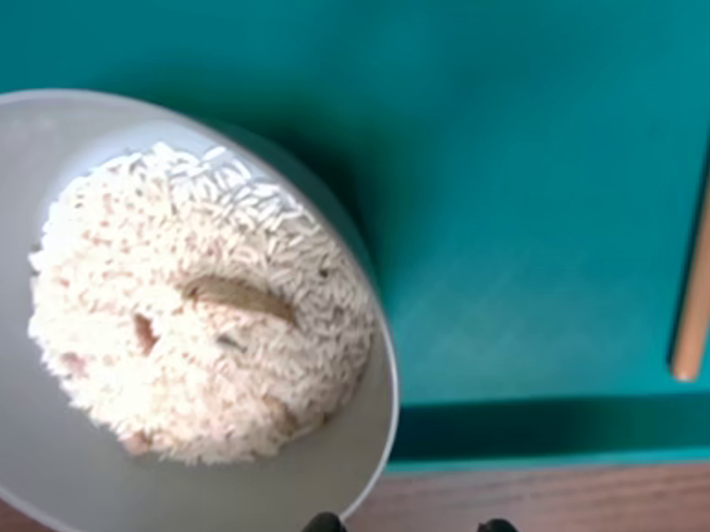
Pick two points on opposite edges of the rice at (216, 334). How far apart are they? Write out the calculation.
Actual size ≈ 9.3 cm
Edge pixels: (68, 185), (312, 430)
Size in pixels = √((312 − 68)² + (430 − 185)²) = 346 px
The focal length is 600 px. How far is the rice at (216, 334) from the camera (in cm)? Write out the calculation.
Distance = focal length × actual size / size in pixels = 600 × 9.3 / 346 = 16.1 cm
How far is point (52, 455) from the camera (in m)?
0.165
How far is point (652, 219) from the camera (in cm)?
15.3
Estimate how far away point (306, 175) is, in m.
0.129
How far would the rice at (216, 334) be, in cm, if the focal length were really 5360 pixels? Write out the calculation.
Distance = focal length × actual size / size in pixels = 5360 × 9.3 / 346 = 144.1 cm
